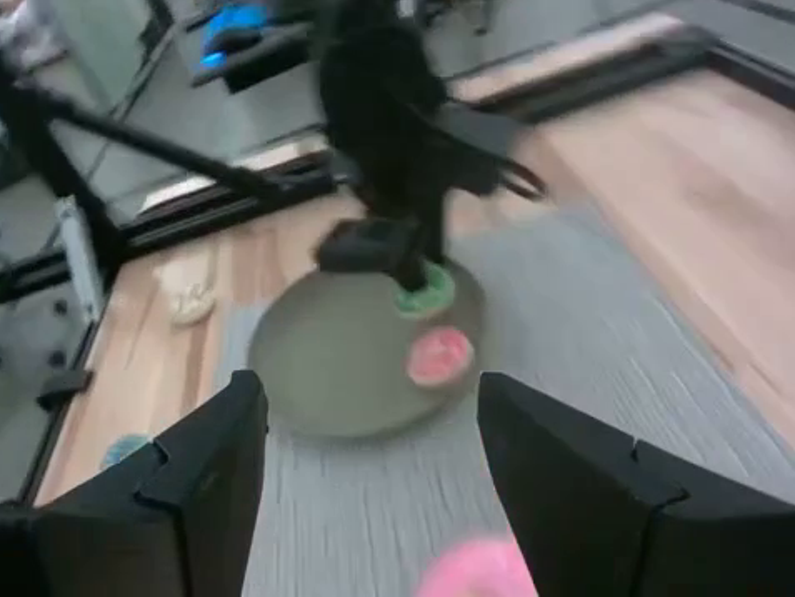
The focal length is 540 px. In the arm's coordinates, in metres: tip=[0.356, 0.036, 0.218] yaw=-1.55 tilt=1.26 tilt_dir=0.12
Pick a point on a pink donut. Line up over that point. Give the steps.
Pink donut: at (480, 571)
Where the gripper would land: below the image
Gap right in the image ≈ 0.010 m
Gap up in the image ≈ 0.039 m
Image right, in the arm's axes = (cos(yaw), sin(yaw)) = (cos(-1.55), sin(-1.55)) = (0.021, -1.000)
Image up, in the arm's axes = (-sin(yaw), cos(yaw)) = (1.000, 0.021)
Move = gap right × image right + gap up × image up = 0.010 × (0.021, -1.000) + 0.039 × (1.000, 0.021) = (0.039, -0.009) m
New position = tip + move = (0.356, 0.036) + (0.039, -0.009) = (0.395, 0.027) m
Distance to move = √(0.039² + (-0.009)²) = 0.040 m
Already lined up (within 0.02 m)? 0.040 ≥ 0.02, so no
